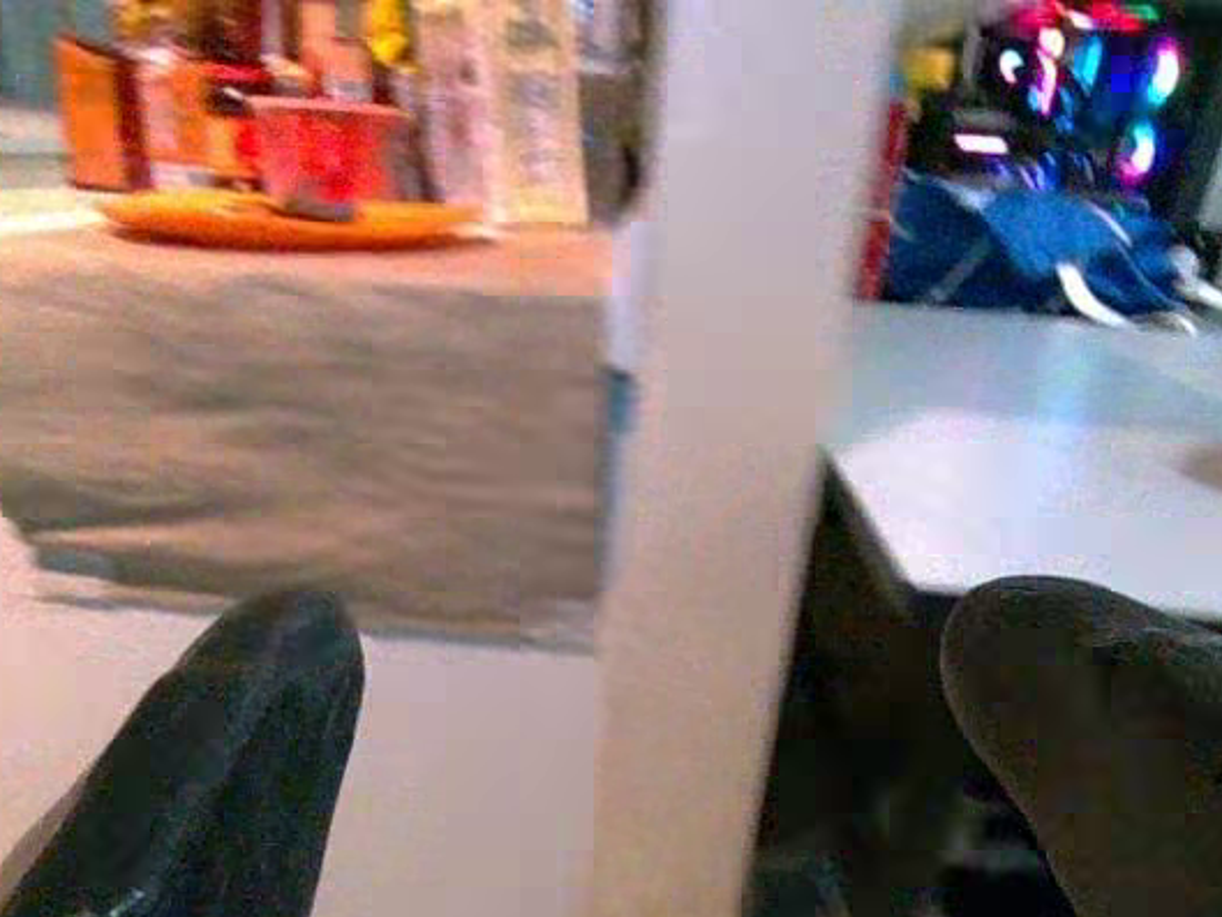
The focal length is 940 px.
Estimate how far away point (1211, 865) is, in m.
0.07
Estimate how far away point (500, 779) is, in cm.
55.1
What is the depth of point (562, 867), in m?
0.57
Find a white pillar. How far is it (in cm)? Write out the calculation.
Pixel: (721, 532)
Edge pixels: (610, 538), (805, 563)
Span in pixels = sqrt((805 - 610)^2 + (563 - 538)^2) = 197 px
True span: about 9.8 cm
Distance = focal length * true span / span in pixels = 940 * 9.8 / 197 = 46.8 cm
